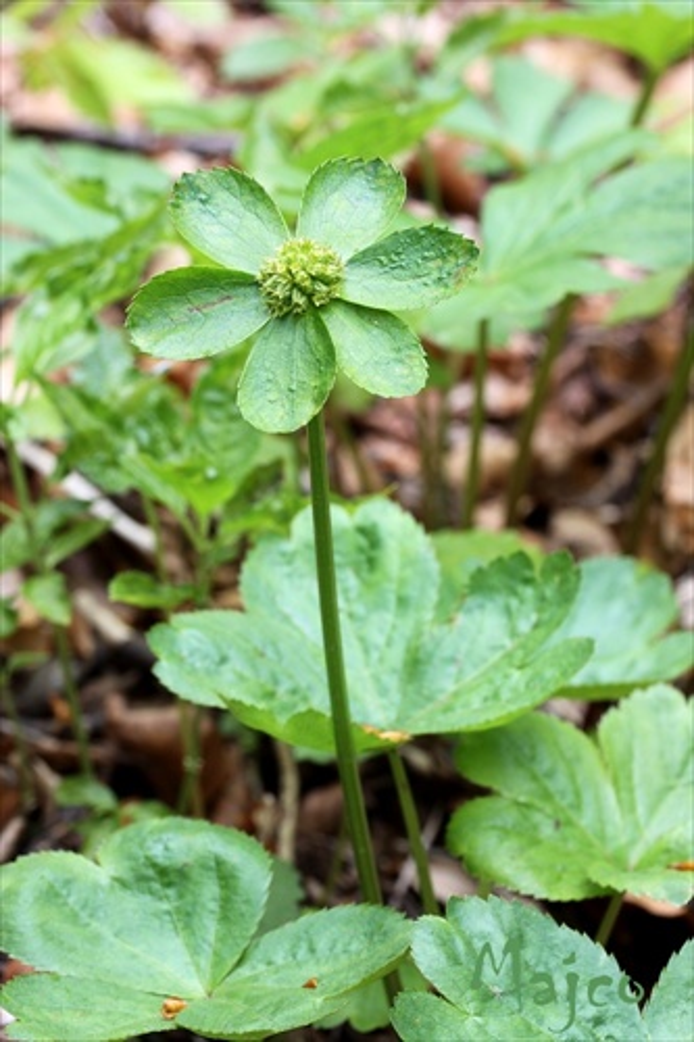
Width of the plant stem at pixel x=338, y=667 please. ~0.2 centimeters
Please tell me whether the bright green foliage at pixel x=376, y=638 or the plant rosette is farther from the camera. the bright green foliage
Please tell me how long the plant rosette is. ~4.0 centimeters
